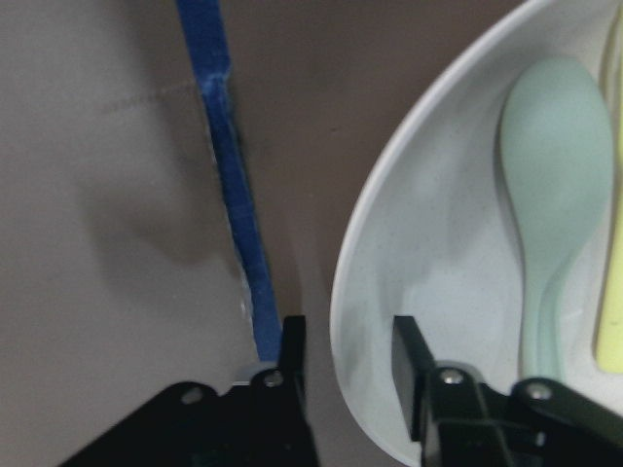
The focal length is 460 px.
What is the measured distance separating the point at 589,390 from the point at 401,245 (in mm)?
129

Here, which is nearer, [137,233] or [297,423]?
[297,423]

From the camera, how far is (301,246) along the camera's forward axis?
15.1 centimetres

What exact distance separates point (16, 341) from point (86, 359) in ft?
0.070

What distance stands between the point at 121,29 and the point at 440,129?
90mm

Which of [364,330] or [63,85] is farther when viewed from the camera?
[364,330]

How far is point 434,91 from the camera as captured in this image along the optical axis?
0.133m

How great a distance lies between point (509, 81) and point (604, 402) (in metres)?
0.160

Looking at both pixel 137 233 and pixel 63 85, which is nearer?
pixel 63 85

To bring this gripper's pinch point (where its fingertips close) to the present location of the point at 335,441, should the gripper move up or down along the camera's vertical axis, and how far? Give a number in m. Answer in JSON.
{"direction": "down", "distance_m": 0.054}

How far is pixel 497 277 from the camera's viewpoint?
16.8 cm

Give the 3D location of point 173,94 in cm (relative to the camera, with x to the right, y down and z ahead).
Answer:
(-3.9, -3.6, 12.1)

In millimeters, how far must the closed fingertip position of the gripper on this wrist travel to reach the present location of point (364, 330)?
9

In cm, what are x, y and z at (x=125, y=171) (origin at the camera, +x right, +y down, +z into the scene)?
(-5.4, -1.7, 12.7)

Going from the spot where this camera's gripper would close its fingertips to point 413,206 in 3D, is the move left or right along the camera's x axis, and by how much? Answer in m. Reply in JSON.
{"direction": "right", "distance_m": 0.018}

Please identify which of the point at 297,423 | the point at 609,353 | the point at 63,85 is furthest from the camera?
the point at 609,353

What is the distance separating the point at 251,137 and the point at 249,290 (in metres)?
0.053

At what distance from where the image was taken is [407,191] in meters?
0.141

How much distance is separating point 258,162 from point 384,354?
0.082 meters

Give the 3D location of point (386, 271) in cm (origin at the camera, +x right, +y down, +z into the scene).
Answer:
(2.2, 1.3, 15.1)

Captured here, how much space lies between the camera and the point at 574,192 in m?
0.149

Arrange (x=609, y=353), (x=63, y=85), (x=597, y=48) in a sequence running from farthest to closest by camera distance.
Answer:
(x=609, y=353), (x=597, y=48), (x=63, y=85)

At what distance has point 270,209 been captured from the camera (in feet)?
0.466

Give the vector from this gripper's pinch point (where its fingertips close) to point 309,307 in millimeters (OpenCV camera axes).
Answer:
(-15, -11, 4)

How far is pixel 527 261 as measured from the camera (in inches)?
6.42

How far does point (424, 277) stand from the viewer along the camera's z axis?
160 millimetres

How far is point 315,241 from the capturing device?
15.1cm
